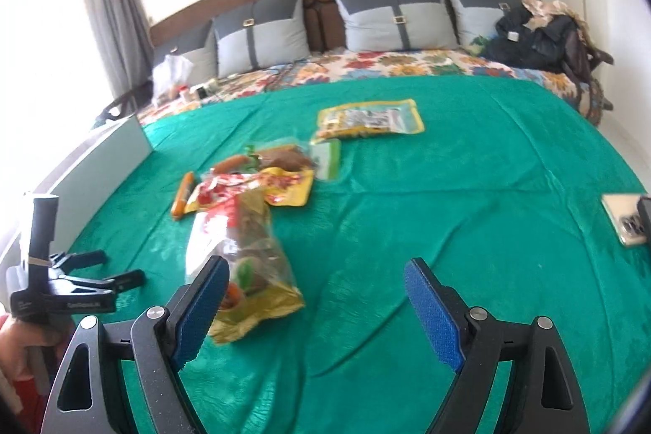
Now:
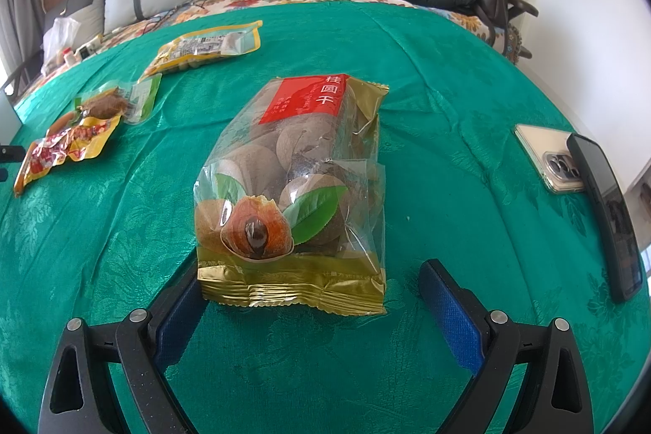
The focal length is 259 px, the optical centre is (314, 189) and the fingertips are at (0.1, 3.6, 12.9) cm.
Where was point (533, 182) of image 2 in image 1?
[612, 240]
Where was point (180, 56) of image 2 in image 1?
[353, 126]
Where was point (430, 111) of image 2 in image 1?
[548, 190]
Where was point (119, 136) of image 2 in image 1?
[313, 190]
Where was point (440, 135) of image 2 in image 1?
[555, 209]
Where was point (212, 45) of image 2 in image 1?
[381, 120]
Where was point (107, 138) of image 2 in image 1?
[308, 192]
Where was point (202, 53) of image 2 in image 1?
[373, 127]
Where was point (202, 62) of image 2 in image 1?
[373, 134]
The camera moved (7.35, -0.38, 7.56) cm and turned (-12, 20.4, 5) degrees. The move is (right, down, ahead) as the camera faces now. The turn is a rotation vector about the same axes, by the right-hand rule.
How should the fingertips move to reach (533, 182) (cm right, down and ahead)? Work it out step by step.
Same point in image 1: (612, 240)
Lens distortion: too large to triangulate
Depth by eye: about 14.5 cm
Right of the camera: about 16.6 cm
Down from the camera: about -0.5 cm
Offset = (right, down, depth) - fingertips = (16.6, -0.5, 14.5) - (0.1, 3.6, 12.9) = (16.5, -4.1, 1.6) cm
Is that point where the fingertips would close? no
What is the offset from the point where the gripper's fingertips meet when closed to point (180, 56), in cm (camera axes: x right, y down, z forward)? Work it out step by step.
Same point in image 1: (353, 126)
Lens distortion: too large to triangulate
Depth by eye: about 23.1 cm
Right of the camera: about -14.8 cm
Down from the camera: about -14.7 cm
Offset = (right, down, depth) - fingertips = (-14.8, -14.7, 23.1) - (0.1, 3.6, 12.9) = (-14.9, -18.3, 10.2) cm
Is that point where the fingertips would close? no
